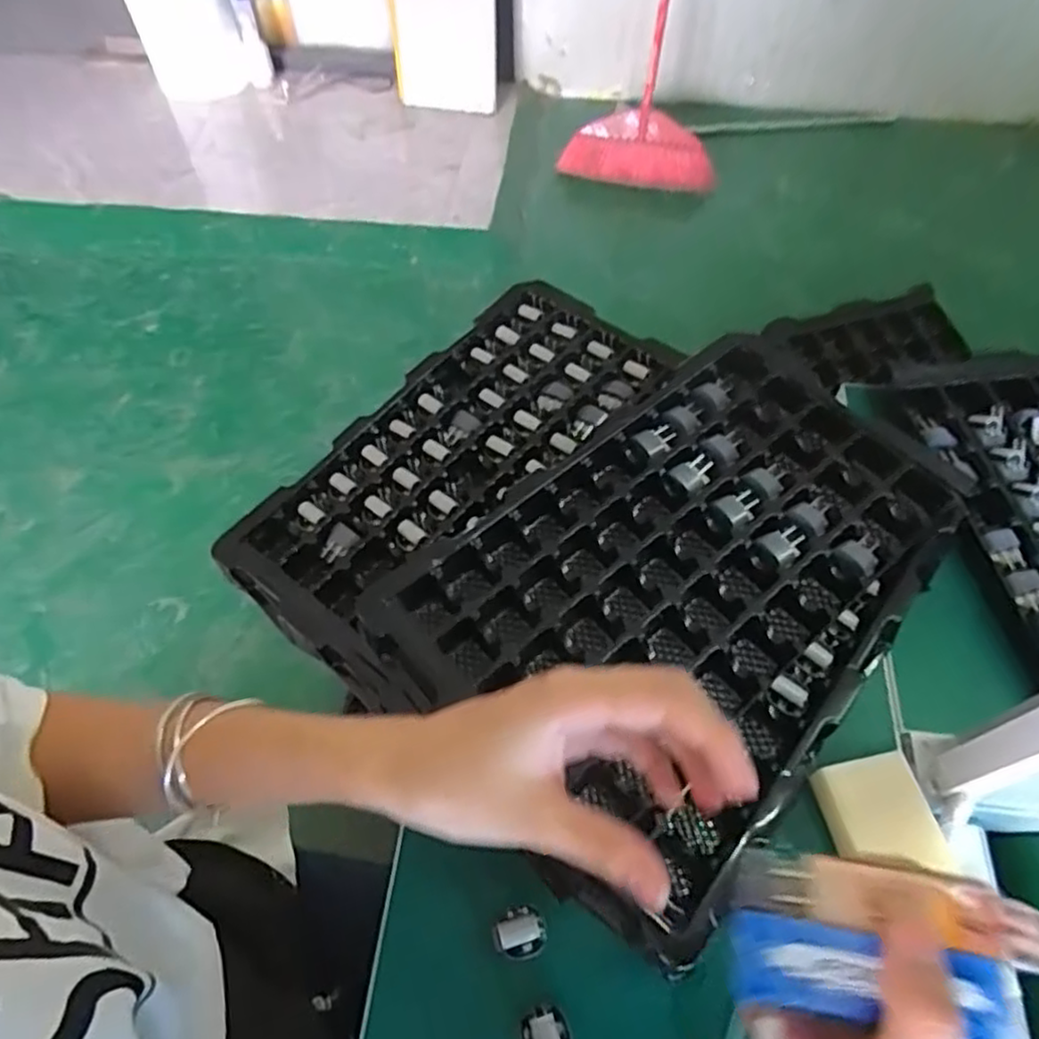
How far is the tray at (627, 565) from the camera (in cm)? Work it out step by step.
Opposite edges: (906, 448), (552, 883)
Physical size ≈ 36.1 cm
Size in pixels = √((906 - 552)² + (883 - 448)²) = 561 px
Focal length ≈ 700 px
Distance = focal length · physical size / size in pixels = 700 · 36.1 / 561 = 45.0 cm
